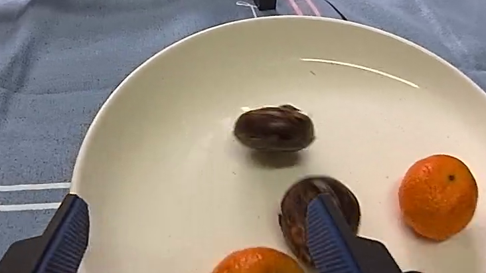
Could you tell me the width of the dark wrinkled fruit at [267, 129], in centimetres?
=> 2.3
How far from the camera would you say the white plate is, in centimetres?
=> 20.7
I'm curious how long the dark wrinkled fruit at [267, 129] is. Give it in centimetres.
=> 4.2
